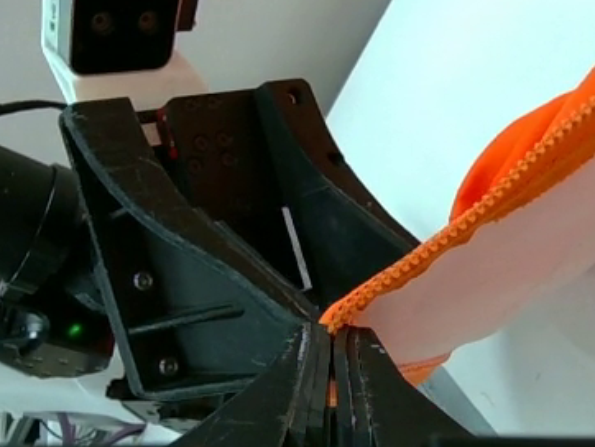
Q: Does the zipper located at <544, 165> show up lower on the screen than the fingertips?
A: no
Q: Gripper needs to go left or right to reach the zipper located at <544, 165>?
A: right
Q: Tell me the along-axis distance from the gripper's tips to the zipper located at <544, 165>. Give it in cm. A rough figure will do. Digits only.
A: 3
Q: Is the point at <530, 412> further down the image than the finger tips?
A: yes
